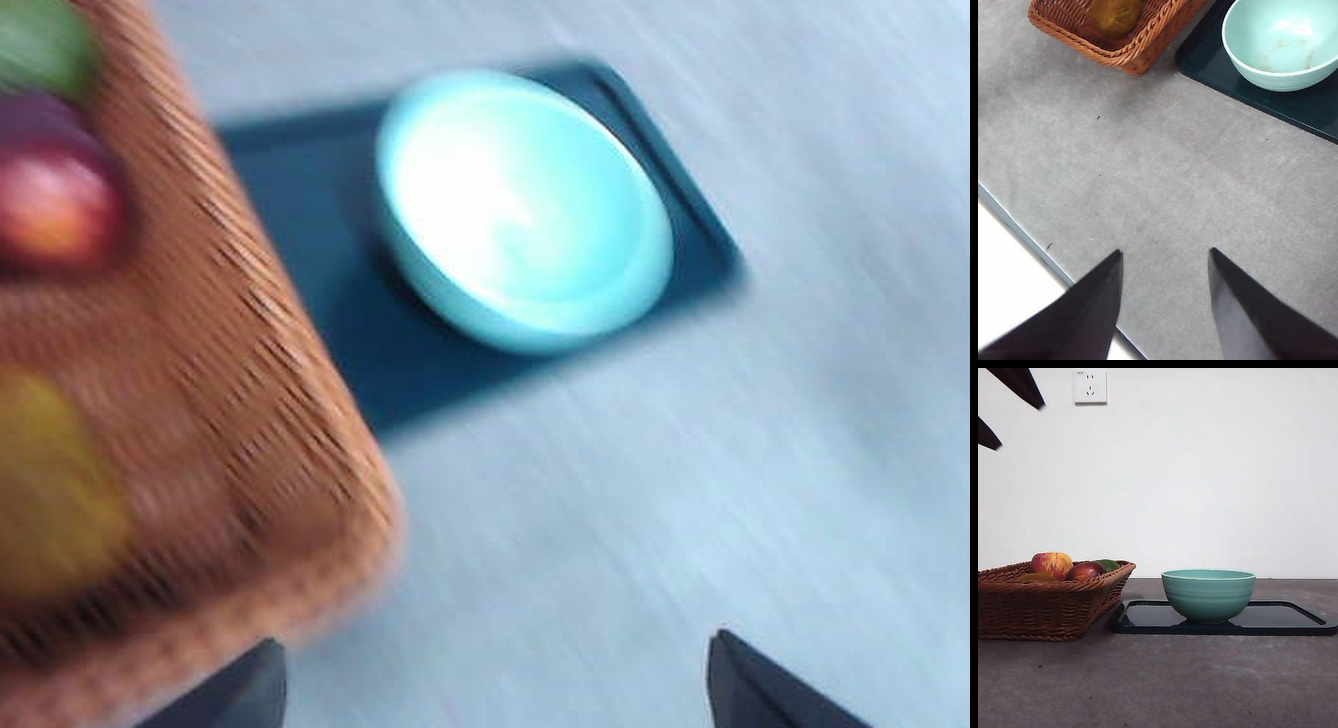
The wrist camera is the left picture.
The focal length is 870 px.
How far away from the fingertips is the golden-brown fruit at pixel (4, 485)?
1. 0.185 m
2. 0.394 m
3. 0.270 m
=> 1.
